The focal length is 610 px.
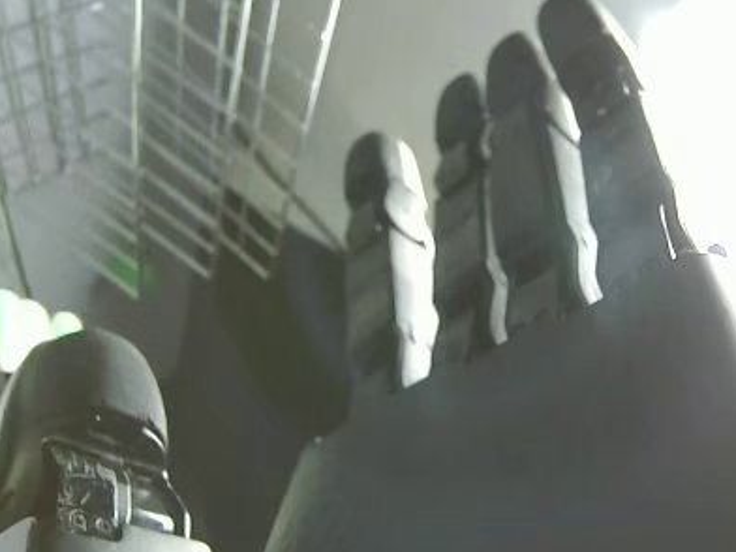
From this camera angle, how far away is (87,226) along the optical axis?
1.716 ft

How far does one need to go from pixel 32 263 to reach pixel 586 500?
0.517 m

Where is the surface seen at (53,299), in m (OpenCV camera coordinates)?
(-0.265, 0.019, 0.562)

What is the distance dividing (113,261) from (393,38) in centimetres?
33.2

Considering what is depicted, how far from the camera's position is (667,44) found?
14.01 inches

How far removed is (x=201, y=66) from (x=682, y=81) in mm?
346

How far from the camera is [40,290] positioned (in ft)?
1.763

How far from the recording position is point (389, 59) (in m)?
0.452

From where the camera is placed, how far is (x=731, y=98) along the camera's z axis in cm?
35.9

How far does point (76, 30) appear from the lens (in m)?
0.373

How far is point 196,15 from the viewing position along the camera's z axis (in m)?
0.433

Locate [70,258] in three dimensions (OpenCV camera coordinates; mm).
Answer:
(-240, -16, 535)

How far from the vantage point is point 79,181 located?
474mm

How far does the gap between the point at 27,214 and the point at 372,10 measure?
281mm

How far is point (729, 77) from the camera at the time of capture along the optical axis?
35.1 centimetres

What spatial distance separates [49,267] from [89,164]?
4.08 inches

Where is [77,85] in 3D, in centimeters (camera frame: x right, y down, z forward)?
(-18.1, -12.1, 40.5)
